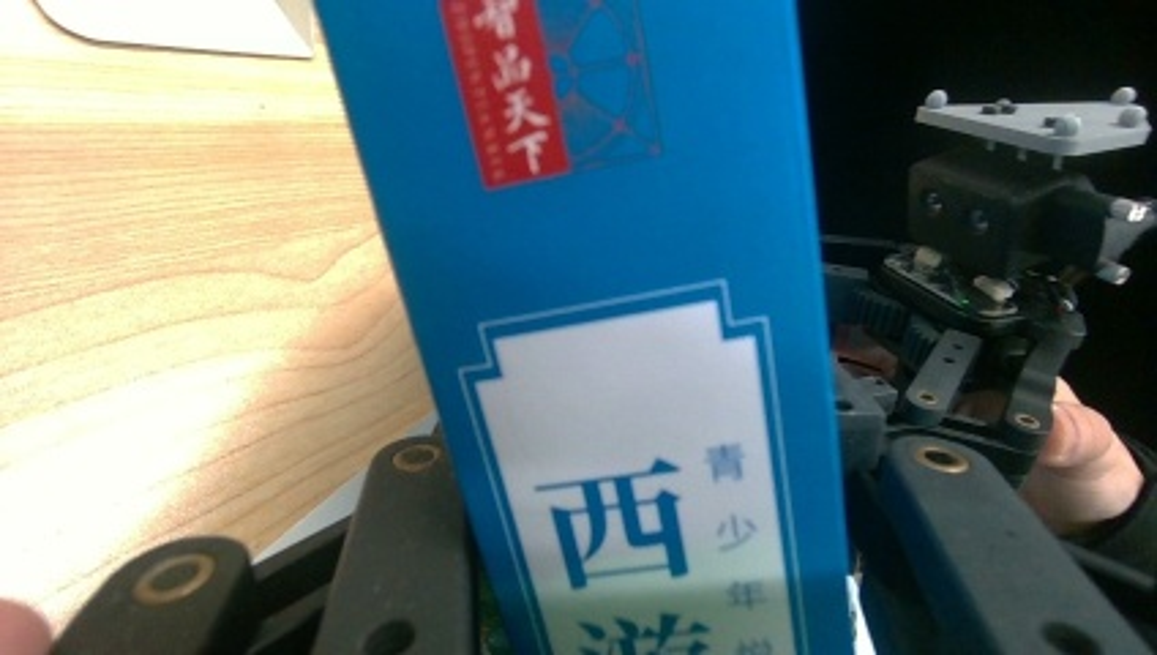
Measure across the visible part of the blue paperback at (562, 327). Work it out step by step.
True size ≈ 3.8 cm
Endpoints: (418, 342), (823, 302)
Size in the image = √((823 − 418)² + (342 − 302)²) = 407 px
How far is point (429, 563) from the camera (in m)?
0.062
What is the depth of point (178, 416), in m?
0.142
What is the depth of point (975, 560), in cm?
5.7
